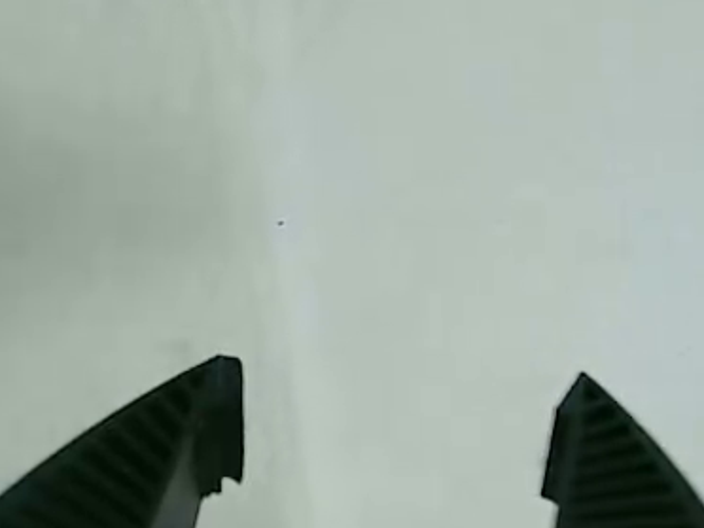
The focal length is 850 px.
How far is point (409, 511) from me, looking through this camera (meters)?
0.218m
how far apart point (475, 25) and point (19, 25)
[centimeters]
10.5cm
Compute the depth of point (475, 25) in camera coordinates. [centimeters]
20.4cm
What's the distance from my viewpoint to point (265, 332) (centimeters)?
20.7cm
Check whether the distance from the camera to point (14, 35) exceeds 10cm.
yes
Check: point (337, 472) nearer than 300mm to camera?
yes
